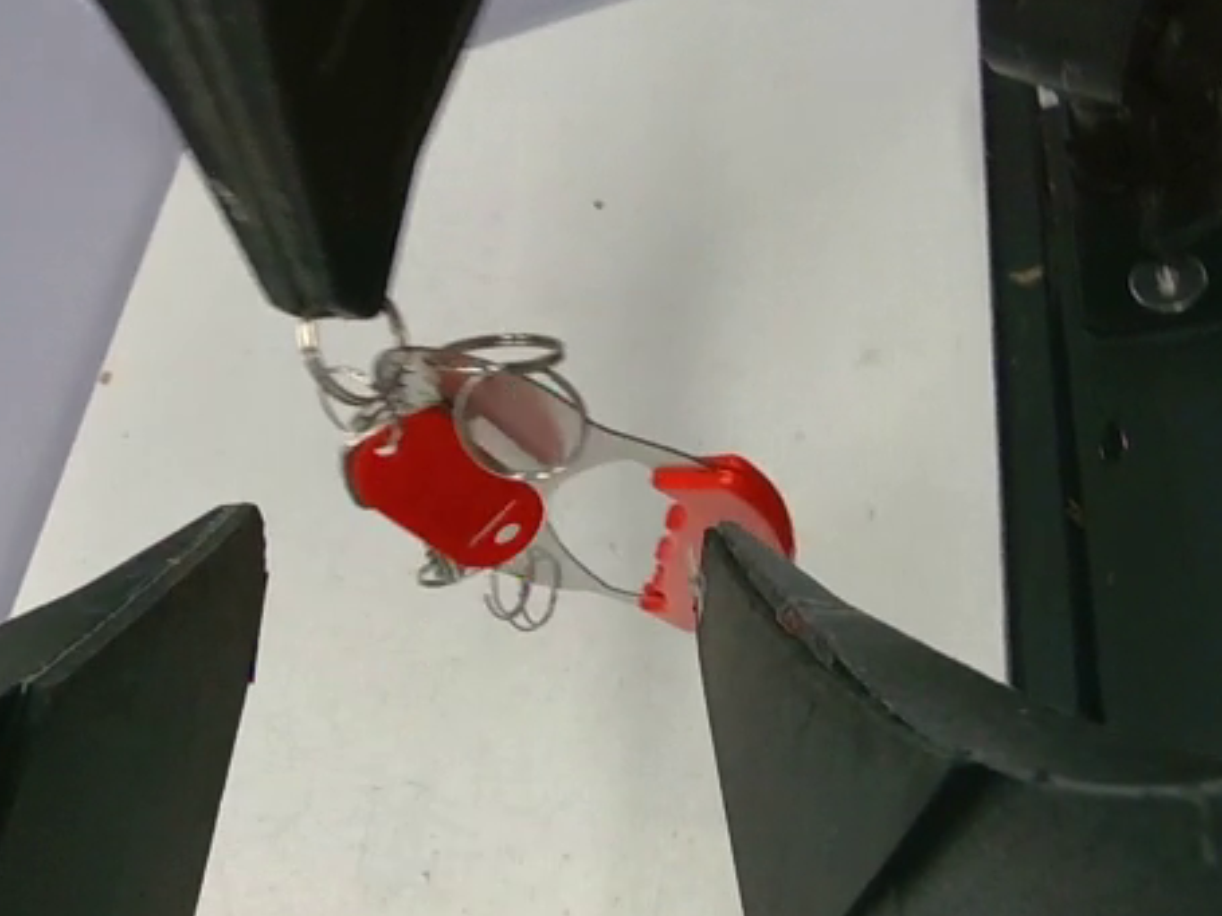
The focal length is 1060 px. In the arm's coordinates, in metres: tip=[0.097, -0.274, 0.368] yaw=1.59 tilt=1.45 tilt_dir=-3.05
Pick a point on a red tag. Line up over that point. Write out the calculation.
Red tag: at (417, 476)
Going straight down, the gripper lands at: (957, 877)
Gap right in the image ≈ -0.029 m
Gap up in the image ≈ 0.030 m
Image right, in the arm's axes = (cos(yaw), sin(yaw)) = (cos(1.59), sin(1.59)) = (-0.019, 1.000)
Image up, in the arm's axes = (-sin(yaw), cos(yaw)) = (-1.000, -0.019)
Move = gap right × image right + gap up × image up = -0.029 × (-0.019, 1.000) + 0.030 × (-1.000, -0.019) = (-0.029, -0.030) m
New position = tip + move = (0.097, -0.274) + (-0.029, -0.030) = (0.068, -0.304) m
Length of the move = √((-0.029)² + (-0.030)²) = 0.042 m
Already lined up (within 0.02 m)? 0.042 ≥ 0.02, so no
